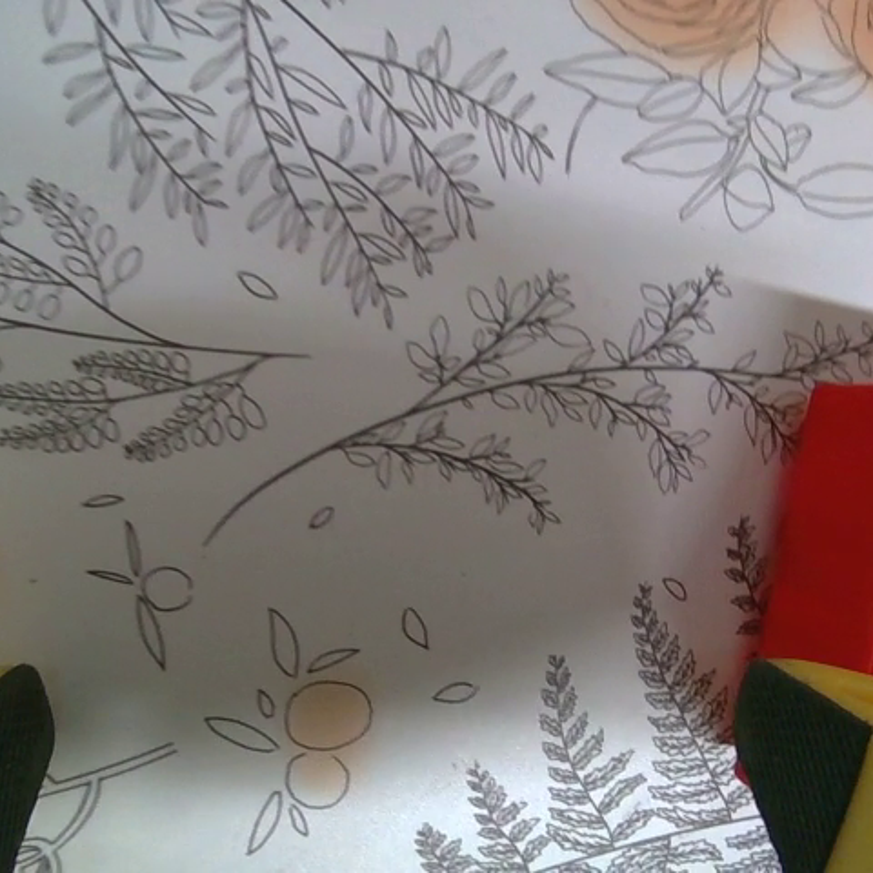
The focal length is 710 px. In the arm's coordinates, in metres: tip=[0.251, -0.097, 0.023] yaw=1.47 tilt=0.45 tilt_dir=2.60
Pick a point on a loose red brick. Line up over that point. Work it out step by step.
Loose red brick: pixel (872, 548)
Going straight down, the gripper lands at: (374, 664)
Gap right in the image ≈ 0.066 m
Gap up in the image ≈ 0.018 m
Image right, in the arm's axes = (cos(yaw), sin(yaw)) = (cos(1.47), sin(1.47)) = (0.101, 0.995)
Image up, in the arm's axes = (-sin(yaw), cos(yaw)) = (-0.995, 0.101)
Move = gap right × image right + gap up × image up = 0.066 × (0.101, 0.995) + 0.018 × (-0.995, 0.101) = (-0.011, 0.067) m
Target = tip + move = (0.251, -0.097) + (-0.011, 0.067) = (0.240, -0.030) m
Length of the move = √((-0.011)² + 0.067²) = 0.068 m
Lined up already (within 0.02 m)? 0.068 ≥ 0.02, so no
